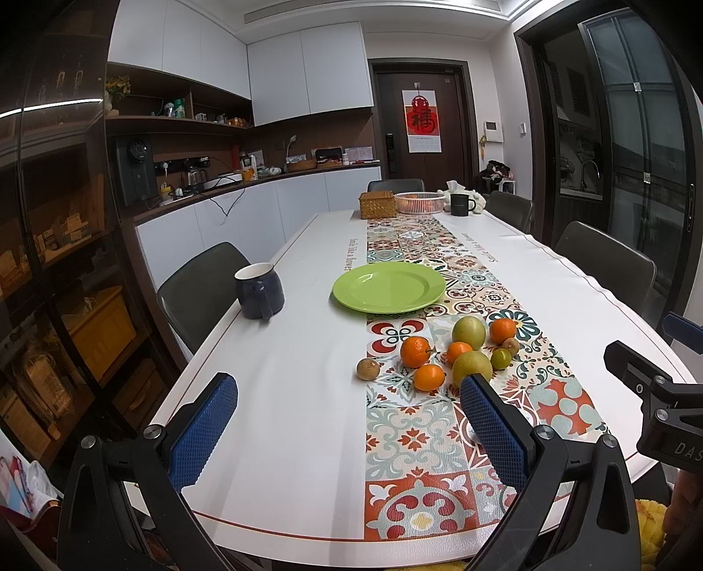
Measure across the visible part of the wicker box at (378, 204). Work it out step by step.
Real span ≈ 15.4 cm
Edge pixels: (360, 206), (395, 203)
Apparent span = √((395 − 360)² + (206 − 203)²) = 35 px
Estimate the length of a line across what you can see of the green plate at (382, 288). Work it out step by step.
Real span ≈ 21.7 cm
Edge pixels: (332, 291), (445, 284)
Apparent span = √((445 − 332)² + (291 − 284)²) = 113 px
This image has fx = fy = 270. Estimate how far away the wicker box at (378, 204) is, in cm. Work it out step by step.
Distance from the camera = focal length × real span / apparent span = 270 × 15.4 / 35 = 118.8 cm
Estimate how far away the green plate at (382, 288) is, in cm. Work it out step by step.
Distance from the camera = focal length × real span / apparent span = 270 × 21.7 / 113 = 51.8 cm
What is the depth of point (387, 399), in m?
0.298
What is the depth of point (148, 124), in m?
0.906
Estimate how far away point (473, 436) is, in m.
0.231
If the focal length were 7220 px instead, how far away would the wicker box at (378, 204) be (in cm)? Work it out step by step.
Distance from the camera = focal length × real span / apparent span = 7220 × 15.4 / 35 = 3176.8 cm
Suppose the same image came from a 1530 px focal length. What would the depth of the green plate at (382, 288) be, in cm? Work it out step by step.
Distance from the camera = focal length × real span / apparent span = 1530 × 21.7 / 113 = 293.8 cm
